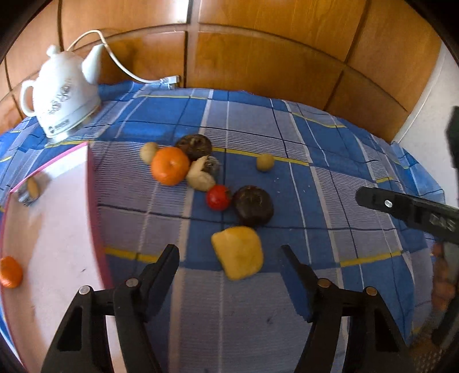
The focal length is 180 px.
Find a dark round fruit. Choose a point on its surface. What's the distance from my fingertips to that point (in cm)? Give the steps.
Where the fingertips would meet: pixel (227, 246), depth: about 13.1 cm
Dark round fruit: pixel (252, 202), depth: about 17.1 cm
Forward = object depth - fingertip depth = 17.1 - 13.1 = 4.0 cm
Right of the fingertips: about 2.4 cm
Down from the fingertips: about -3.2 cm
Straight-line distance = sqrt(forward^2 + right^2 + down^2) = sqrt(4.0^2 + 2.4^2 + (-3.2)^2) = 5.7 cm
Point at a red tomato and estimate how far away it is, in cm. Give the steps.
Location: (219, 194)
Opposite edges: (218, 184), (218, 210)
Size in pixels = 210 - 184 = 26 px
True size: about 2.5 cm
Depth = focal length * true size / size in pixels = 180 * 2.5 / 26 = 17.3 cm
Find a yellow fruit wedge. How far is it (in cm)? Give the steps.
Location: (236, 245)
Opposite edges: (218, 260), (260, 243)
Size in pixels = sqrt((260 - 218)^2 + (260 - 243)^2) = 45 px
True size: about 3.8 cm
Depth = focal length * true size / size in pixels = 180 * 3.8 / 45 = 15.2 cm
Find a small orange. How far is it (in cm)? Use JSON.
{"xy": [169, 167], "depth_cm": 16.9}
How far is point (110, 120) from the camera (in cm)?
24.6
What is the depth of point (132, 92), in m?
0.32
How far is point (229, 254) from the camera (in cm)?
13.7
